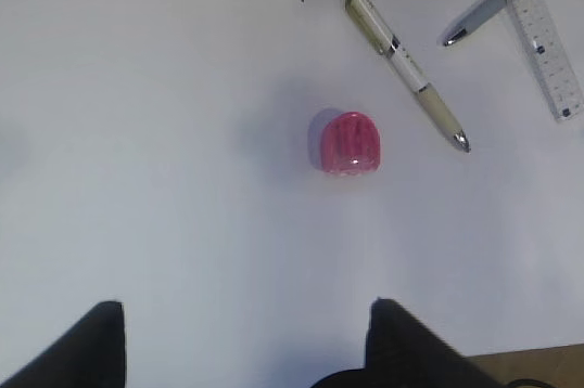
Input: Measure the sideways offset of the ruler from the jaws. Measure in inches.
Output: right by 8 inches
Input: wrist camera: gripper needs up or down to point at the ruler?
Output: up
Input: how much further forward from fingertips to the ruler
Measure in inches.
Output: approximately 12 inches
